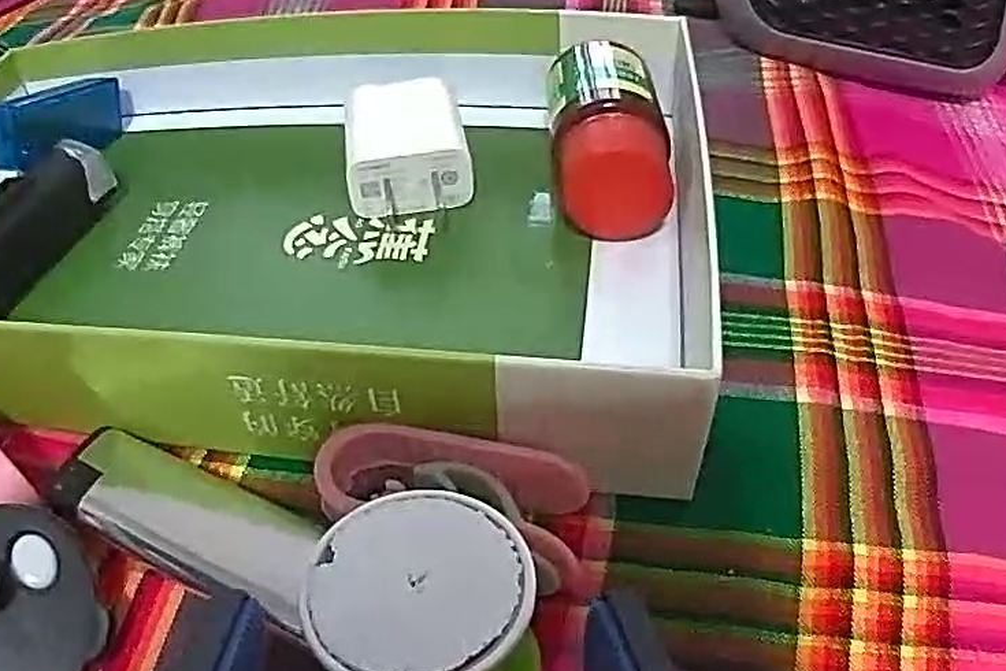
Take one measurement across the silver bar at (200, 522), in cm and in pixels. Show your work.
True span ≈ 2.0 cm
Endpoints: (175, 575), (220, 481)
Span in the image = sqrt((220 - 175)^2 + (575 - 481)^2) = 104 px
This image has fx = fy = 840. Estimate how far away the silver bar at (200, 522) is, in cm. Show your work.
Distance from the camera = focal length * true span / span in the image = 840 * 2.0 / 104 = 16.2 cm
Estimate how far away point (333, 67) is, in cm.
25.6
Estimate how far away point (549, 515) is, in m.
0.154
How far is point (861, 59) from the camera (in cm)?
24.7
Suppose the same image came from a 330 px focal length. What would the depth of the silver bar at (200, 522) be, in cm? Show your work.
Distance from the camera = focal length * true span / span in the image = 330 * 2.0 / 104 = 6.3 cm
